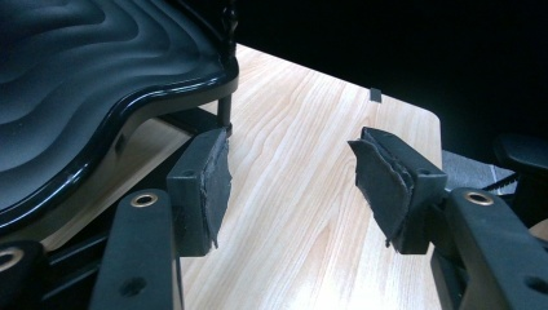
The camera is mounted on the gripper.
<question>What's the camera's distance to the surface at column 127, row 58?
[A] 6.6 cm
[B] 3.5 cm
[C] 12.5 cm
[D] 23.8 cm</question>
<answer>D</answer>
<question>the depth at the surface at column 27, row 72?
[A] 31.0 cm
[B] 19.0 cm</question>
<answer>B</answer>
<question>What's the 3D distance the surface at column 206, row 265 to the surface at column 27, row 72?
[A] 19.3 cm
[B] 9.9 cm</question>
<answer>A</answer>
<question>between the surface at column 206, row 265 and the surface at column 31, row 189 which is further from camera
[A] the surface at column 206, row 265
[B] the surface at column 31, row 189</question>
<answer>A</answer>
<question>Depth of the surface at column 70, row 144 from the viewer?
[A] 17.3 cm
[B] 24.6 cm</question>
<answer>A</answer>
